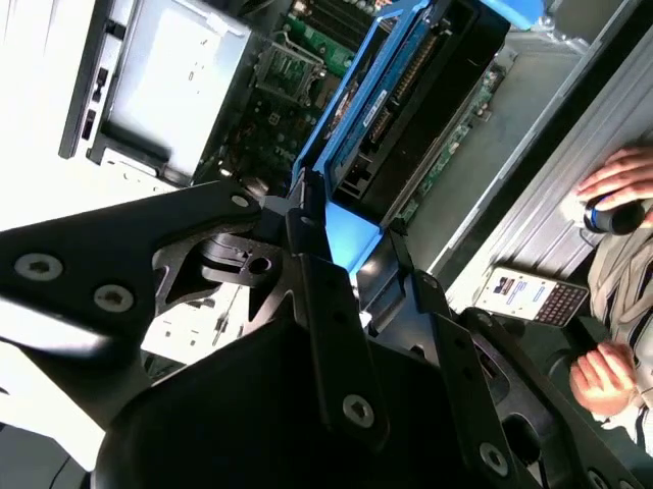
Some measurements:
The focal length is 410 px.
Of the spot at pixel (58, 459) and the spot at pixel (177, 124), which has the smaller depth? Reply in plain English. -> The spot at pixel (177, 124), I think.
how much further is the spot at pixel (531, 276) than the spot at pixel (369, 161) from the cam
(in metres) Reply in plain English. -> That's about 0.431 m.
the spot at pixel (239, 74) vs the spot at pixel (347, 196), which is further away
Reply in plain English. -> I think the spot at pixel (239, 74).
